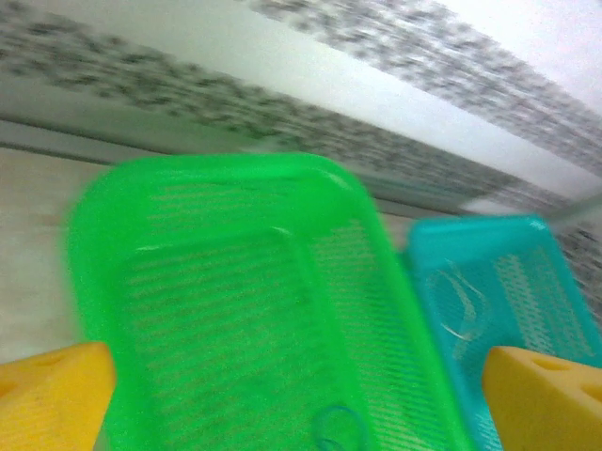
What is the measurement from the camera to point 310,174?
34.3 cm

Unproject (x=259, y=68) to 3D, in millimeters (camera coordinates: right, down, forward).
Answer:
(-30, -136, 311)

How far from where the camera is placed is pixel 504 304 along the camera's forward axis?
588mm

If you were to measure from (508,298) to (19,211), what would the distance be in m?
0.649

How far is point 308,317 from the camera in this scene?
38.7 cm

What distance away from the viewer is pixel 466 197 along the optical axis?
2.035 ft

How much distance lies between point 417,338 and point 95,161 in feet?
1.112

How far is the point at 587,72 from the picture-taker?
366 mm

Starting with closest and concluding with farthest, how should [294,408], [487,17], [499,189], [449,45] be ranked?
[487,17] < [449,45] < [294,408] < [499,189]

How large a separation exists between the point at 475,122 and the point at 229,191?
0.300 meters

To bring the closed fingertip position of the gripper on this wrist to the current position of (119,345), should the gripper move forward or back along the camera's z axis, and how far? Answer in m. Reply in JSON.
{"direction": "forward", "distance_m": 0.188}

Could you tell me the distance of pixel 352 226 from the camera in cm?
37.3

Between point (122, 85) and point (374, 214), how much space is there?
0.253 metres

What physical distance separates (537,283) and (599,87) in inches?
11.69

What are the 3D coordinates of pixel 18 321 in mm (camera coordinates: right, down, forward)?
(-194, 66, 257)

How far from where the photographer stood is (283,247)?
0.402 m

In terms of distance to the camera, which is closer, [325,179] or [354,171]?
[325,179]

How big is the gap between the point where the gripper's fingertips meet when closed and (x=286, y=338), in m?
0.280

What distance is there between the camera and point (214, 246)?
1.175ft

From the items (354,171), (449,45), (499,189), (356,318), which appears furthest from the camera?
(499,189)

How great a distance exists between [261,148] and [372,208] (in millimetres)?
144

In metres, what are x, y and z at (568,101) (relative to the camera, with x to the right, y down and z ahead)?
(0.304, -0.142, 0.406)

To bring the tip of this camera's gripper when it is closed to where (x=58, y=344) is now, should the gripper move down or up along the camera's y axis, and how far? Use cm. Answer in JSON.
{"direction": "down", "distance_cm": 5.0}

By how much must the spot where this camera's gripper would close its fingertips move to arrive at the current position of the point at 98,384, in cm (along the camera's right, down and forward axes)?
(-4.8, 0.3, -0.5)

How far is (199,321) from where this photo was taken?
0.325 m

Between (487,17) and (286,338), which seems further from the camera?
(286,338)

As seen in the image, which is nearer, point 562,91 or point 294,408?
point 294,408
